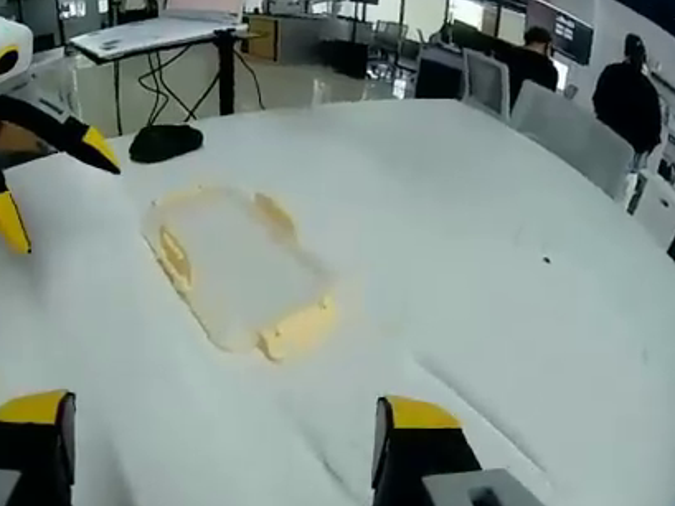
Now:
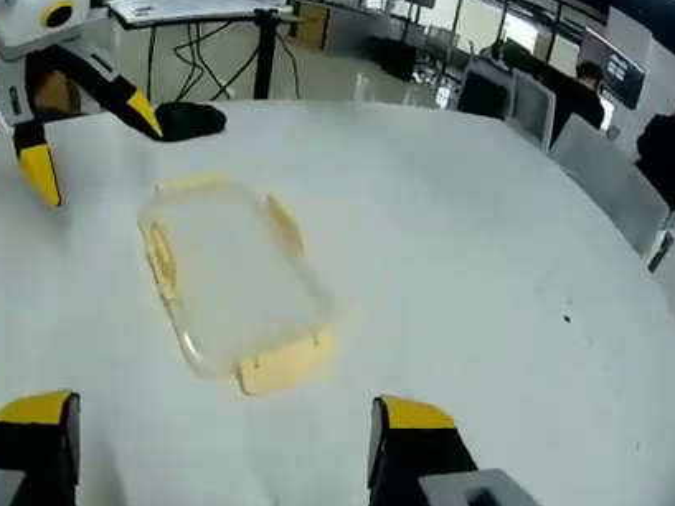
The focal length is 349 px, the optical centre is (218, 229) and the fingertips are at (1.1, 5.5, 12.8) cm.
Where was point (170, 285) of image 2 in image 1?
[187, 280]
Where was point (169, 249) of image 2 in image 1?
[181, 248]
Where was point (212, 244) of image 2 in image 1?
[214, 242]
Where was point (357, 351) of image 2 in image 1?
[362, 312]
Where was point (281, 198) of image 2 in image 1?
[271, 195]
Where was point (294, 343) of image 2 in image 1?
[304, 311]
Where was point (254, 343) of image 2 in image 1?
[269, 318]
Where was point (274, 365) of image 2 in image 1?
[291, 331]
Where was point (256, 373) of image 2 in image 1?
[278, 341]
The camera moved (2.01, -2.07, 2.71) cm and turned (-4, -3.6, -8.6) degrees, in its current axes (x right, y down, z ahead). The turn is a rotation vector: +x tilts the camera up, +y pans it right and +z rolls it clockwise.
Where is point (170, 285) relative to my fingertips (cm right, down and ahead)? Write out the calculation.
Match in image 1: (187, 280)
Lens distortion: small
Corrected for the turn = (187, 280) rotated by (4, 3.6, 8.6) degrees = (204, 252)
Parallax in x = 204 - 170 = 34 px
Pixels from centre = 204 - 218 = -14 px
Depth = (focal length * move right - pixels from centre * move ahead) / parallax = (349 * 2.01 - (-14) * 2.71) / 34 = (701.49 - (-37.94)) / 34 = 739.43 / 34 = 21.7 cm
Right of the camera = (x - centre x) * depth / focal length = (170 - 218) * 21.7 / 349 = -3.0 cm
Down from the camera = (y - centre y) * depth / focal length = (285 - 229) * 21.7 / 349 = 3.5 cm
From the fingertips = (right, down, depth) - fingertips = (-3.0, 3.5, 21.7) - (1.1, 5.5, 12.8) = (-4.1, -2.0, 8.9) cm
Would closing now pinch that exact spot? no
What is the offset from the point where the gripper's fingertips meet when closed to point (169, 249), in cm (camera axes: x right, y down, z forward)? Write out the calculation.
Match in image 1: (181, 248)
Lens distortion: small
Corrected for the turn = (181, 248) rotated by (4, 3.6, 8.6) degrees = (202, 220)
Parallax in x = 202 - 169 = 33 px
Pixels from centre = 202 - 218 = -16 px
Depth = (focal length * move right - pixels from centre * move ahead) / parallax = (349 * 2.01 - (-16) * 2.71) / 33 = (701.49 - (-43.36)) / 33 = 744.85 / 33 = 22.6 cm
Right of the camera = (x - centre x) * depth / focal length = (169 - 218) * 22.6 / 349 = -3.2 cm
Down from the camera = (y - centre y) * depth / focal length = (249 - 229) * 22.6 / 349 = 1.3 cm
From the fingertips = (right, down, depth) - fingertips = (-3.2, 1.3, 22.6) - (1.1, 5.5, 12.8) = (-4.3, -4.2, 9.8) cm
Would closing now pinch that exact spot? no
